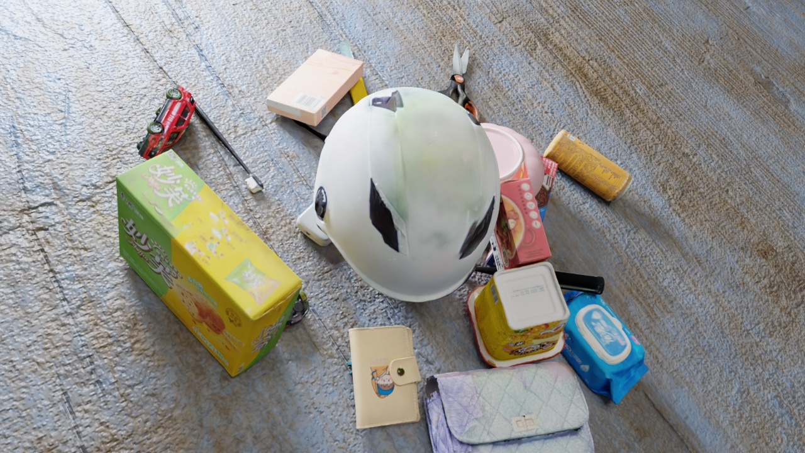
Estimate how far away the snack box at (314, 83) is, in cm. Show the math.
Edge pixels: (268, 109), (363, 62)
Physical size across the view: about 16.4 cm
Size in pixels = sqrt((363 - 268)^2 + (109 - 62)^2) = 106 px
Focal length: about 580 px
Depth = focal length * physical size / size in pixels = 580 * 16.4 / 106 = 89.7 cm
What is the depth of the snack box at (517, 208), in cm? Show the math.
Edge pixels: (542, 160), (535, 263)
Physical size across the view: about 15.8 cm
Size in pixels = sqrt((542 - 535)^2 + (263 - 160)^2) = 103 px
Depth = focal length * physical size / size in pixels = 580 * 15.8 / 103 = 89.0 cm
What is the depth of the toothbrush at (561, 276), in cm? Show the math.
Edge pixels: (474, 269), (604, 286)
Physical size across the view: about 18.5 cm
Size in pixels = sqrt((604 - 474)^2 + (286 - 269)^2) = 131 px
Depth = focal length * physical size / size in pixels = 580 * 18.5 / 131 = 81.9 cm
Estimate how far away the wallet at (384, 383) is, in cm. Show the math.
Edge pixels: (383, 326), (383, 426)
Physical size across the view: about 11.9 cm
Size in pixels = 426 - 326 = 100 px
Depth = focal length * physical size / size in pixels = 580 * 11.9 / 100 = 69.0 cm
